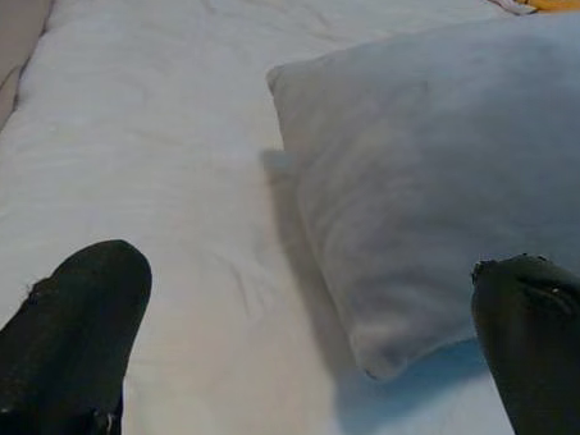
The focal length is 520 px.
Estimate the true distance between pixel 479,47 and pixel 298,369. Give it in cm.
19.4 centimetres.
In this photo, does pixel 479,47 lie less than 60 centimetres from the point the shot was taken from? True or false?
True.
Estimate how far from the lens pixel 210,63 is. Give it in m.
0.632 metres.
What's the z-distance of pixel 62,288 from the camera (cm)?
7.6 centimetres.
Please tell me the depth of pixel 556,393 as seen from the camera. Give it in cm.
7.7 centimetres.
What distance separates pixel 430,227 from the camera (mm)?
227 millimetres.
